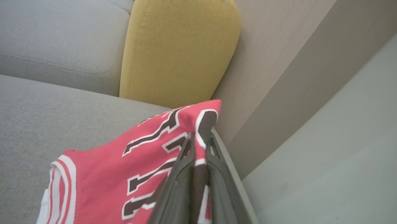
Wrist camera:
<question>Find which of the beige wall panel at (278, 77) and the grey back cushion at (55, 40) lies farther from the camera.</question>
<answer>The grey back cushion</answer>
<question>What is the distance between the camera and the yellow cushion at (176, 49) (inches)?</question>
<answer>About 15.7in</answer>
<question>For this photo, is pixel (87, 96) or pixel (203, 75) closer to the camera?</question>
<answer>Pixel (87, 96)</answer>
